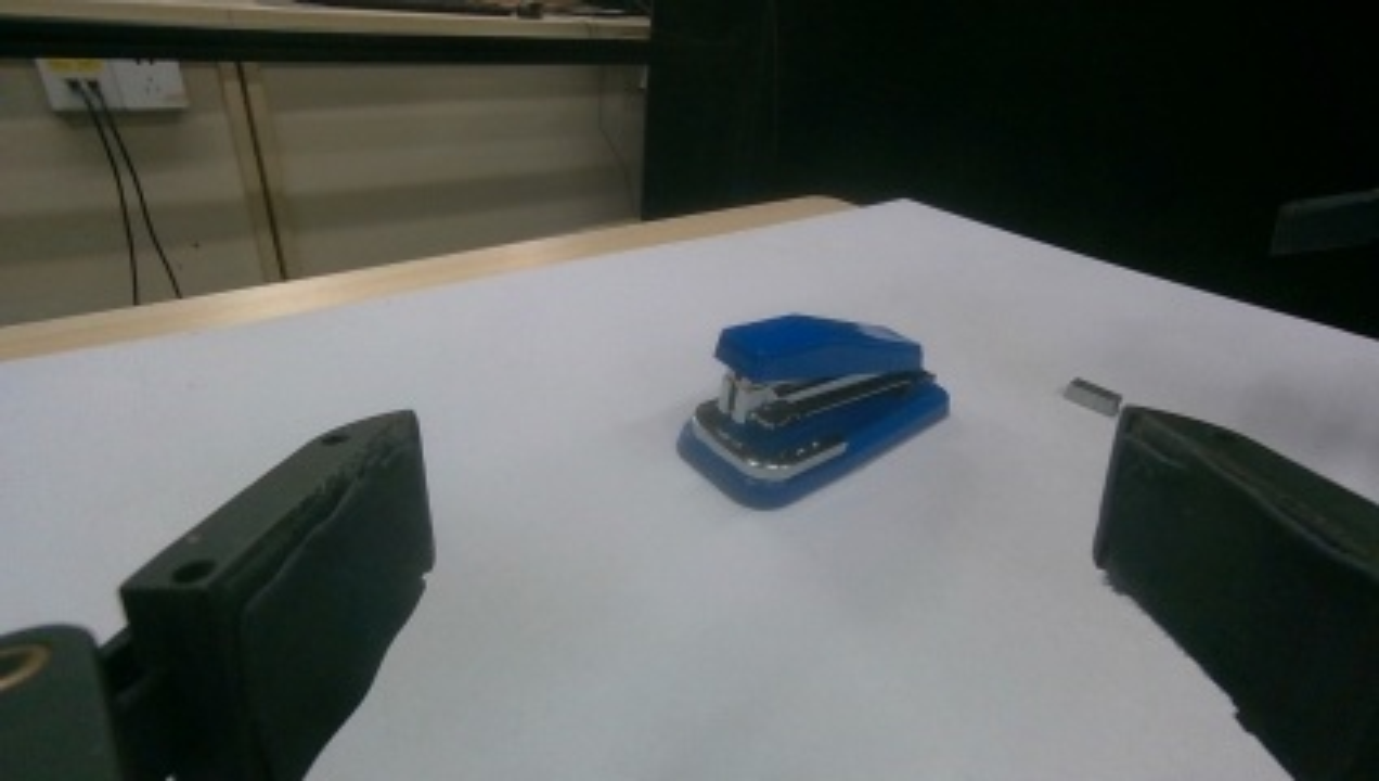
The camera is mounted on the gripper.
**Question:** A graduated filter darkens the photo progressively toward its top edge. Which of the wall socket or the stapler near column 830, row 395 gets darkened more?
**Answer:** the wall socket

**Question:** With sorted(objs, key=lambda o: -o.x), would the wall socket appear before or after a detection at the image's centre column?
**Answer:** after

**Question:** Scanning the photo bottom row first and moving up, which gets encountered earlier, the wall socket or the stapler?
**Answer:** the stapler

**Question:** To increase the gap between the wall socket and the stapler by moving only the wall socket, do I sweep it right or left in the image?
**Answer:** left

